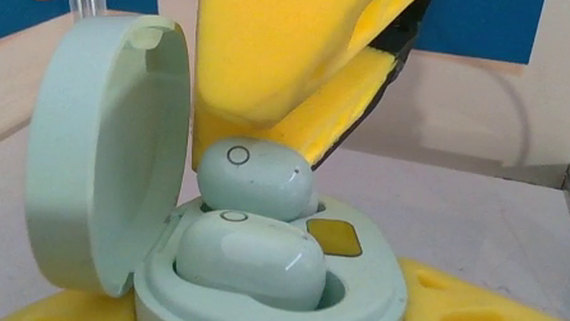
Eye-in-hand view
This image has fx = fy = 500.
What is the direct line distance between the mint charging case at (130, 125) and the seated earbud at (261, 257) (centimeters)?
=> 3.4 cm.
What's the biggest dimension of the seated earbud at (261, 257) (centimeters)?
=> 2.0 cm.
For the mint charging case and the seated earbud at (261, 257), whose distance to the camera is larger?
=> The mint charging case.
